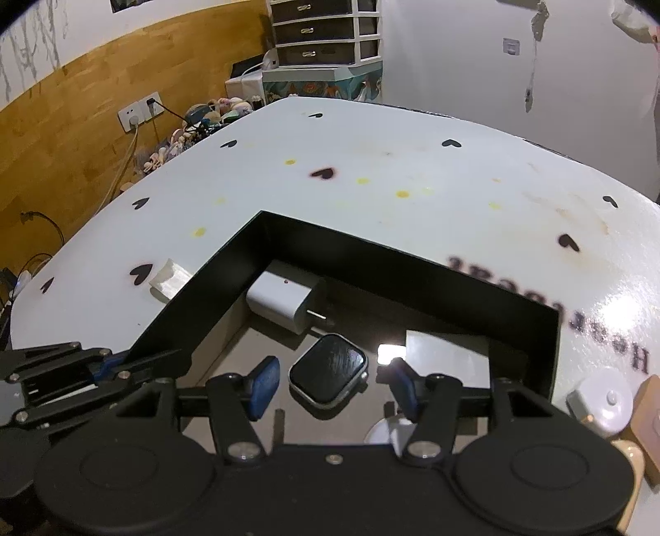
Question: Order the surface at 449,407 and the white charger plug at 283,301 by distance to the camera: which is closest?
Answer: surface at 449,407

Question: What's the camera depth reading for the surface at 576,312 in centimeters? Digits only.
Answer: 20.3

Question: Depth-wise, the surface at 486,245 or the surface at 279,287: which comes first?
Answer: surface at 279,287

